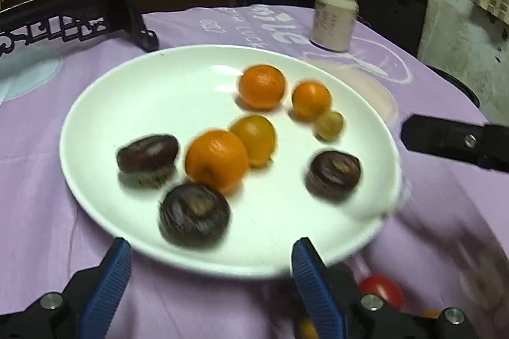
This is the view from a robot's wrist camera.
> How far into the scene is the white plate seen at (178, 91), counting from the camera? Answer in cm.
28.8
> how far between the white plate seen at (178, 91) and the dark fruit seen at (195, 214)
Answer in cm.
16.0
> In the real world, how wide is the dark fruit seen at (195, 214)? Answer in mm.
39
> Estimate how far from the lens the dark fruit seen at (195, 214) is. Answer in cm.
16.3
